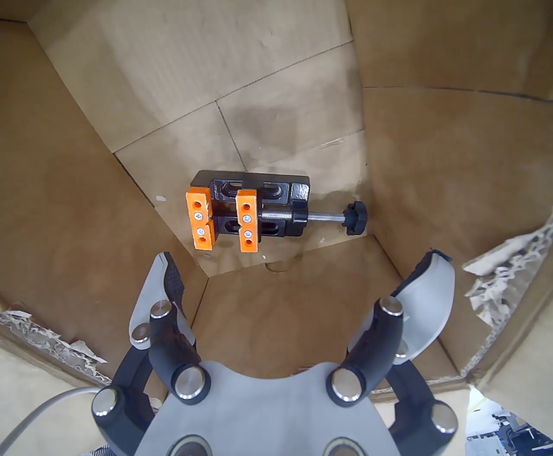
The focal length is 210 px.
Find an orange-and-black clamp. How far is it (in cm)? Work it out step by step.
Position in the image: (277, 198)
Edges: (188, 208), (367, 218)
Apparent size = sqrt((367 - 188)**2 + (218 - 208)**2) = 179 px
Real size ~ 15.6 cm
Distance = focal length * real size / apparent size = 210 * 15.6 / 179 = 18.3 cm
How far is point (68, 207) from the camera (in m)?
0.14
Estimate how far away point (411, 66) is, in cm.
8.9
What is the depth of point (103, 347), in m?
0.14
